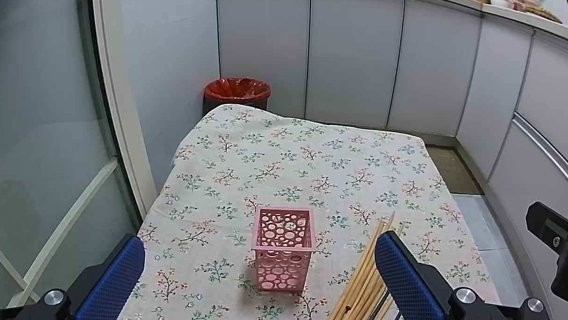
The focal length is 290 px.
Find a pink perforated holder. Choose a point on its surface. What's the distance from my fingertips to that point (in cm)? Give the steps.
Where the fingertips would meet: at (259, 231), depth: about 13.1 cm
Pink perforated holder: at (282, 232), depth: about 40.8 cm
Ahead = object depth - fingertip depth = 40.8 - 13.1 = 27.7 cm
Right of the fingertips: about 3.2 cm
Down from the fingertips: about 7.5 cm
Distance = sqrt(ahead^2 + right^2 + down^2) = sqrt(27.7^2 + 3.2^2 + 7.5^2) = 28.9 cm
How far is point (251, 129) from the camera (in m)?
0.750
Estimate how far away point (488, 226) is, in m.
0.834
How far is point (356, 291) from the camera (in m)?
0.365
